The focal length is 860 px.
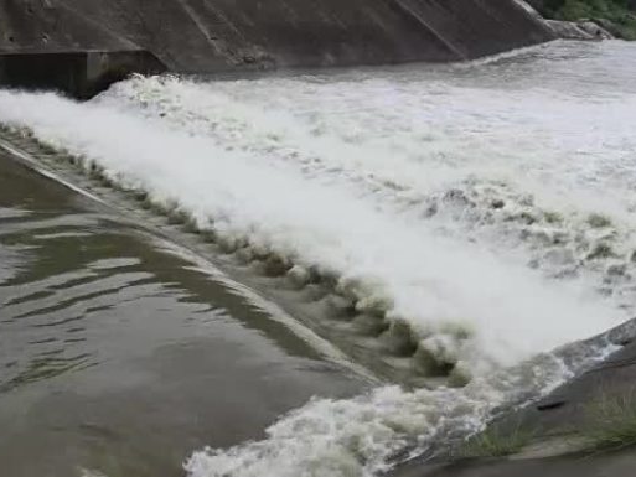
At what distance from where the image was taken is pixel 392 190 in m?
8.46

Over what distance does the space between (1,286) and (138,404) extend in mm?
1660

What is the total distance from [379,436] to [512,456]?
778 mm

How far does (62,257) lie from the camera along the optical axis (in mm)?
5716

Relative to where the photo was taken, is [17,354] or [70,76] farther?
[70,76]

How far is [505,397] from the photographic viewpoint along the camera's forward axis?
419 cm

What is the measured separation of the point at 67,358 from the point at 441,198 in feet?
14.5

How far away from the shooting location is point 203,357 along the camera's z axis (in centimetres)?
443

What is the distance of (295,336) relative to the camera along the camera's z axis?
4880mm

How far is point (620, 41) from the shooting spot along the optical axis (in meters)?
29.4

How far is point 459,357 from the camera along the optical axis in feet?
16.4

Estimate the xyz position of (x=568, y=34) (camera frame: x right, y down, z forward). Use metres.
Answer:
(8.30, -6.79, 28.14)

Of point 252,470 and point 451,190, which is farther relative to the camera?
point 451,190

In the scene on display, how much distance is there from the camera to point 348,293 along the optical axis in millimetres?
6027

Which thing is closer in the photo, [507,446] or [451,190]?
[507,446]

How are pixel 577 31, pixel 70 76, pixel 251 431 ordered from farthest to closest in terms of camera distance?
pixel 577 31 > pixel 70 76 > pixel 251 431

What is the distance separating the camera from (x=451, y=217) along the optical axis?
7.68 meters

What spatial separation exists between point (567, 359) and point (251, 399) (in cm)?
174

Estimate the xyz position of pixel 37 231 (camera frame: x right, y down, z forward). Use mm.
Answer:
(-2010, -53, 6245)

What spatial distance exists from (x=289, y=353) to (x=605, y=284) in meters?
2.77

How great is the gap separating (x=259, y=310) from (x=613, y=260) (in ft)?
9.45

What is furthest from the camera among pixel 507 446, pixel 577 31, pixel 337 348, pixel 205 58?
pixel 577 31

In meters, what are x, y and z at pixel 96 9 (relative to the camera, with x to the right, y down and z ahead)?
(-4.19, -4.33, 16.38)
